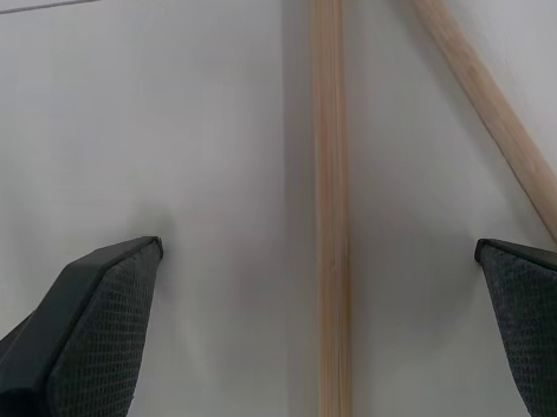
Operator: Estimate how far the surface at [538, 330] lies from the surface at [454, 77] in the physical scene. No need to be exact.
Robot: Somewhere around 62 mm.
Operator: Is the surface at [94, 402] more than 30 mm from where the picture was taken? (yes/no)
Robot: yes
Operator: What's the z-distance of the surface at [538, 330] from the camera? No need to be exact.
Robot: Approximately 76 mm.
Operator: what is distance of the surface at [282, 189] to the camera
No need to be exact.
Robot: The surface at [282, 189] sits about 107 mm away.
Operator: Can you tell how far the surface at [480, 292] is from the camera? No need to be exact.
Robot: It's about 101 mm away.
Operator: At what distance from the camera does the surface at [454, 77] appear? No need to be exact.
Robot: 111 mm, roughly.
